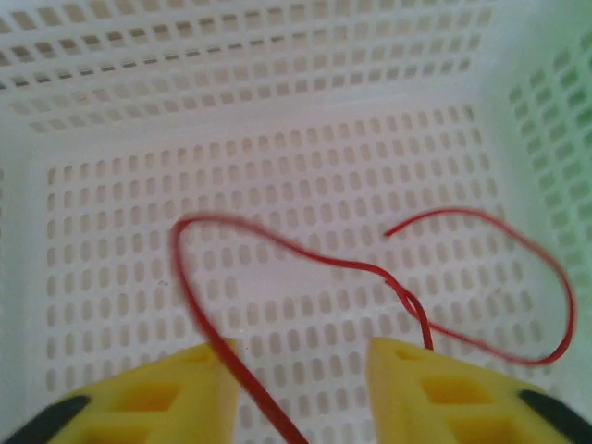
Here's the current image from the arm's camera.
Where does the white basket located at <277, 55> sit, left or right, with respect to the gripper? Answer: Left.
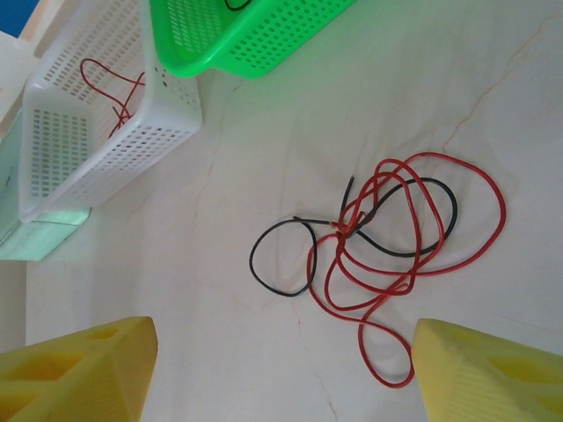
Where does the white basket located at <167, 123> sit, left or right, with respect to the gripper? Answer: Left.
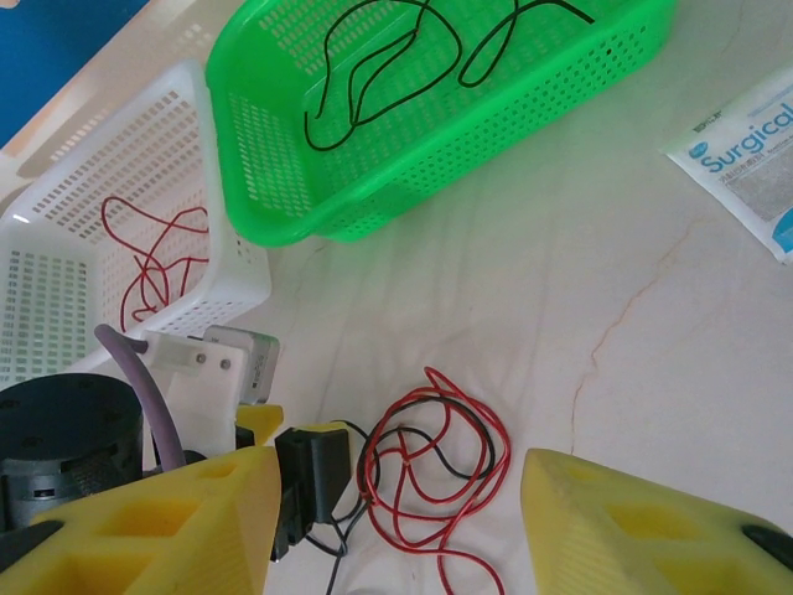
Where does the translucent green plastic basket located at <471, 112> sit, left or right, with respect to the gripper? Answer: Right.
